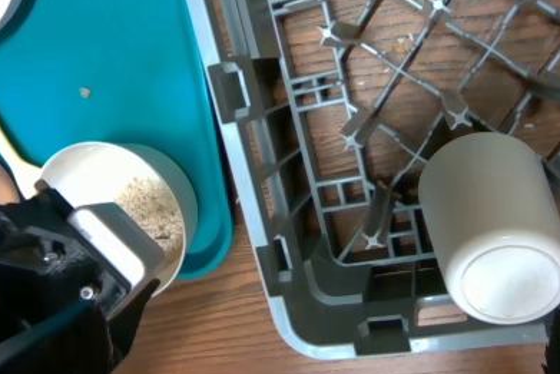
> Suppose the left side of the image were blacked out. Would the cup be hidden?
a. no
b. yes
a. no
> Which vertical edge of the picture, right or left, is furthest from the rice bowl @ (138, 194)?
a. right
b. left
a. right
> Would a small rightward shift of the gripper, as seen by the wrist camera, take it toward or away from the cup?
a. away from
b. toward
b. toward
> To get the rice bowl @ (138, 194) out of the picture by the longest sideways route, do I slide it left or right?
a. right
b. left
a. right
